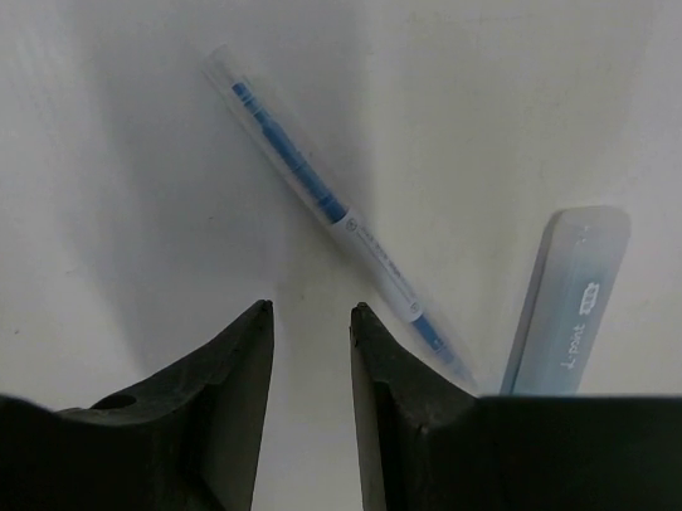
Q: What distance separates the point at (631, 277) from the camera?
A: 17.9 cm or so.
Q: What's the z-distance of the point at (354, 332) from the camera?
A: 12.1 cm, roughly.
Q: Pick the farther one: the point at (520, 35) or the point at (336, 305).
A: The point at (336, 305), I'd say.
